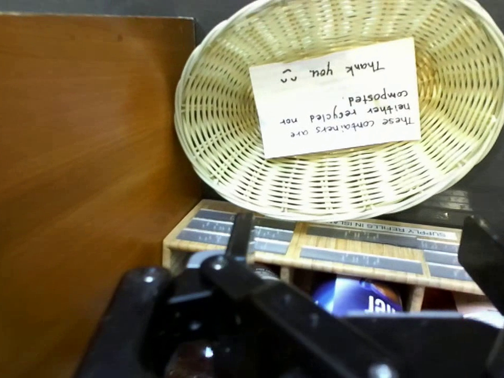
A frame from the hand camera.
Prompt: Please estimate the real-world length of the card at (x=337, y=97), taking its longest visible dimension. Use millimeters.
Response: 126mm.

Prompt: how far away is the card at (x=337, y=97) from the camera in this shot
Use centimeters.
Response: 30.5cm.

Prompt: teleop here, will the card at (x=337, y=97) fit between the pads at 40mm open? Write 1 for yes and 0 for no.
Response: 0

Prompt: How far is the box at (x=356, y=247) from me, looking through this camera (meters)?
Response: 0.299m.

